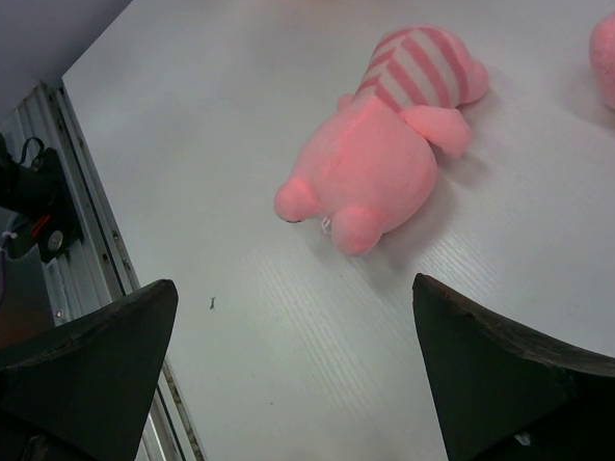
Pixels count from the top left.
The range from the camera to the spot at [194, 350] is 39.7 cm.
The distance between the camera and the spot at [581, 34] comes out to 32.9 cm.
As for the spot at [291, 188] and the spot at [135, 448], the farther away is the spot at [291, 188].
